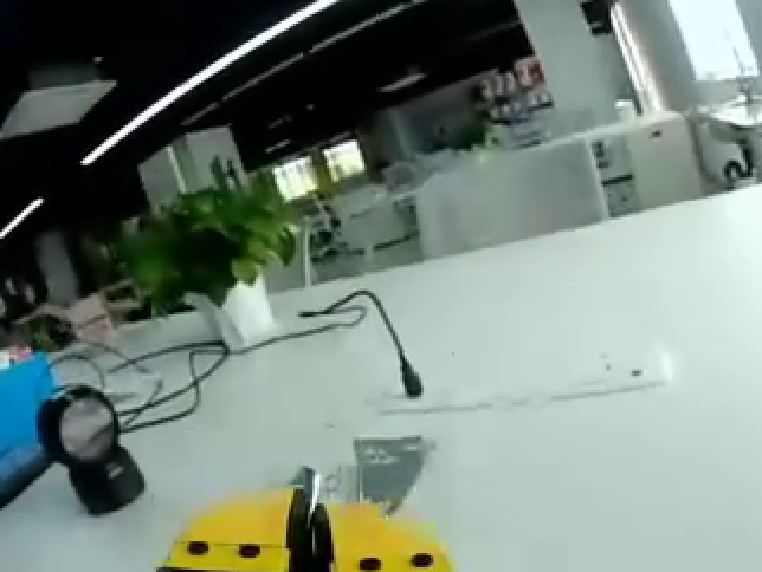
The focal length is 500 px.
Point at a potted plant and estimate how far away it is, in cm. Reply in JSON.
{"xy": [199, 249], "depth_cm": 89.7}
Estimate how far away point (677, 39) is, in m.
2.97
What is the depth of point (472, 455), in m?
0.37
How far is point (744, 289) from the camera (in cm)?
40.3
